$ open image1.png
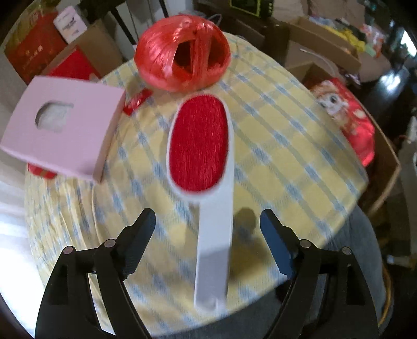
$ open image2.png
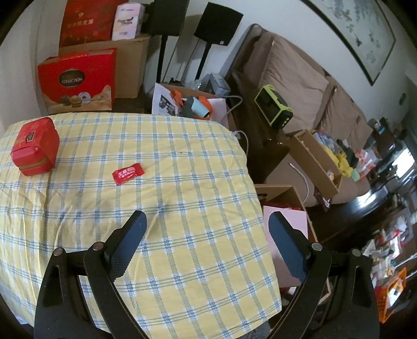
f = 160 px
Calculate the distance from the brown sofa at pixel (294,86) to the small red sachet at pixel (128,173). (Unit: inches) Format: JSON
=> {"result_in": 35.2}
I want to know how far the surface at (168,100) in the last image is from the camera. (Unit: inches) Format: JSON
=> {"result_in": 24.2}
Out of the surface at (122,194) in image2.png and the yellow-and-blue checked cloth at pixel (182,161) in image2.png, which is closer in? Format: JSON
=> {"result": "surface at (122,194) in image2.png"}
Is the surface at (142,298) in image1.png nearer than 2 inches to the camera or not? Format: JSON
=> {"result": false}
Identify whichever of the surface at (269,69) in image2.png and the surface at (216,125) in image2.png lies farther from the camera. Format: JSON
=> {"result": "surface at (269,69) in image2.png"}
